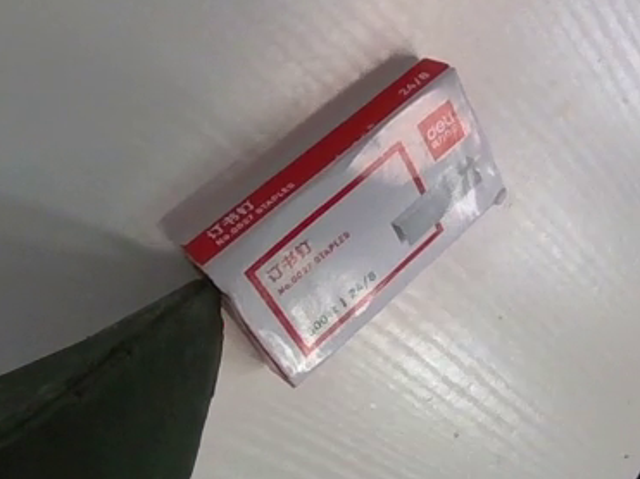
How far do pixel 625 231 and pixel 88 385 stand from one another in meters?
0.187

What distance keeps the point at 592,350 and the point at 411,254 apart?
109 millimetres

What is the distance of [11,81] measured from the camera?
0.128 m

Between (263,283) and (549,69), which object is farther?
(549,69)

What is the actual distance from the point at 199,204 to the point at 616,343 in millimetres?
169

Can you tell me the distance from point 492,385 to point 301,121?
108 millimetres

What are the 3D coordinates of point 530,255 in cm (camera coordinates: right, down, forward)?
(6.1, 0.5, 21.1)

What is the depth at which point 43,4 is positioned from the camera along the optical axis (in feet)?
0.413

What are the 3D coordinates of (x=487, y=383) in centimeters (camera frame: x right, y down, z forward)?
(5.0, 4.3, 21.9)

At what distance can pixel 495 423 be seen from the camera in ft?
0.745

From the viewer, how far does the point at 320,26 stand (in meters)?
0.152

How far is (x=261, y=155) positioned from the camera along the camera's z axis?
15.5cm

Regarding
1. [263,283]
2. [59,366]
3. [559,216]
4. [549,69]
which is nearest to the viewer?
[59,366]

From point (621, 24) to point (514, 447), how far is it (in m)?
0.136

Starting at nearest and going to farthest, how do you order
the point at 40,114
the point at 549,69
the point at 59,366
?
1. the point at 59,366
2. the point at 40,114
3. the point at 549,69

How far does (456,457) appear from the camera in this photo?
221mm

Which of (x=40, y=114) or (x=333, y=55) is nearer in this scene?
(x=40, y=114)

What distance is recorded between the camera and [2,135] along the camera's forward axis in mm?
130

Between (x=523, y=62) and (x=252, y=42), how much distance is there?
0.076 m

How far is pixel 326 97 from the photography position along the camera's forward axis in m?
0.158

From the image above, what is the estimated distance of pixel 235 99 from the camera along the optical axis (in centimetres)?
14.8

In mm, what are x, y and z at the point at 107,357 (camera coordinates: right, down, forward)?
(-28, 16, 108)

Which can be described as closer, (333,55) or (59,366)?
(59,366)
